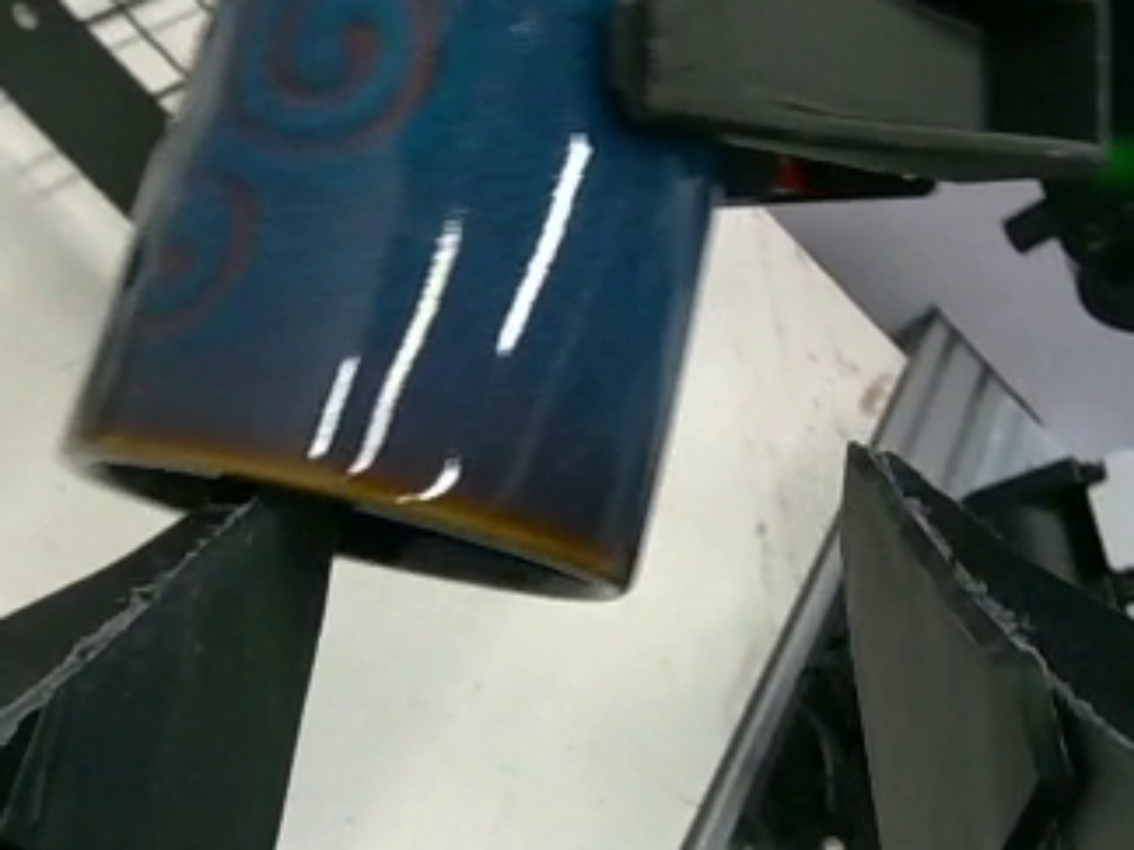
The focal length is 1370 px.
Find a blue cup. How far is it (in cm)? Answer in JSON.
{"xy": [400, 197], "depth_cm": 13.2}
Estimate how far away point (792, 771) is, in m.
0.535
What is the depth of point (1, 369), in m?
0.430
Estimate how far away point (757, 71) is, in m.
0.148
